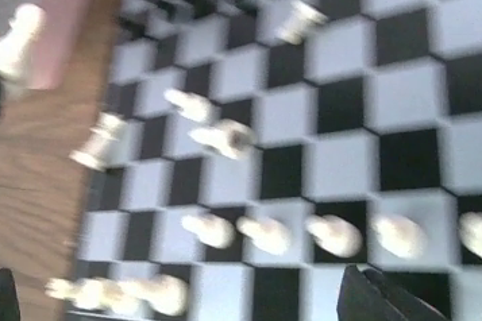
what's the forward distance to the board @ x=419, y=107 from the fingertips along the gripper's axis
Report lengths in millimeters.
About 148 millimeters
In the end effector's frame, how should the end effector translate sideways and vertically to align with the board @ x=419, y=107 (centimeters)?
11.1 centimeters to the right, 2.9 centimeters down
